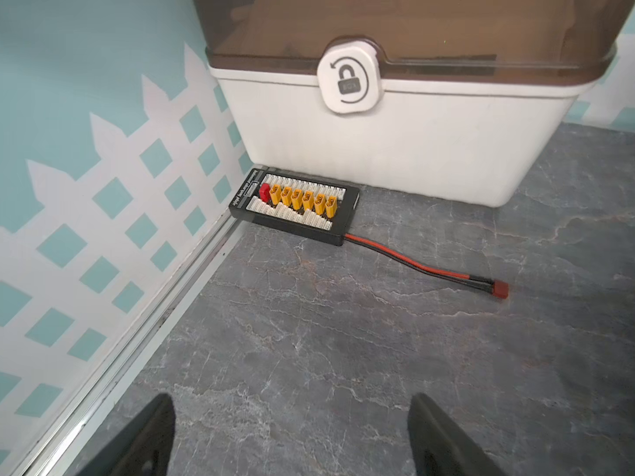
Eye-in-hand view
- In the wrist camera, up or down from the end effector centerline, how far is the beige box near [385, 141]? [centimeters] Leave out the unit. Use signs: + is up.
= +4.6
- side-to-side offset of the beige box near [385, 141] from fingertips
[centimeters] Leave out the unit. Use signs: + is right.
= +9.6
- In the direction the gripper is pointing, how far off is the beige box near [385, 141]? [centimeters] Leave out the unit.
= 23.3
